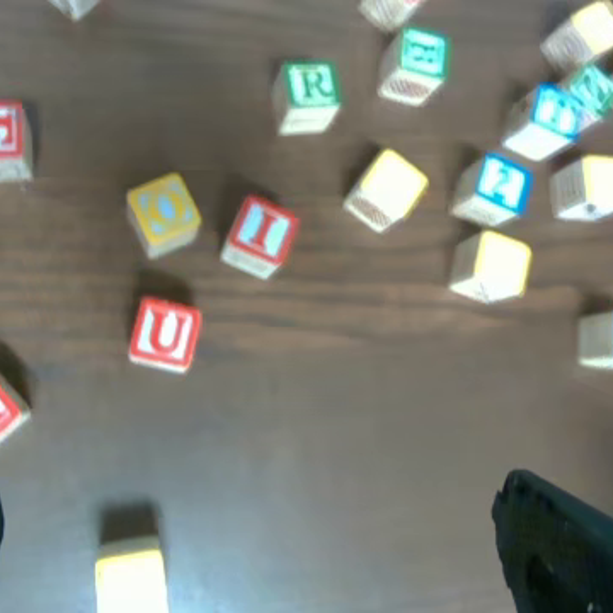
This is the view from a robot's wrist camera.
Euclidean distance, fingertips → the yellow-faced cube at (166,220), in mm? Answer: 204mm
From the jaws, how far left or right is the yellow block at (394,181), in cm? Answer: 8.4cm right
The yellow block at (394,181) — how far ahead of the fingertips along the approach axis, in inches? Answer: 9.4in
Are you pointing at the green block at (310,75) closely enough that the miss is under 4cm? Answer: no
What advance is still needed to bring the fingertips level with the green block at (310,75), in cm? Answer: 26.6cm
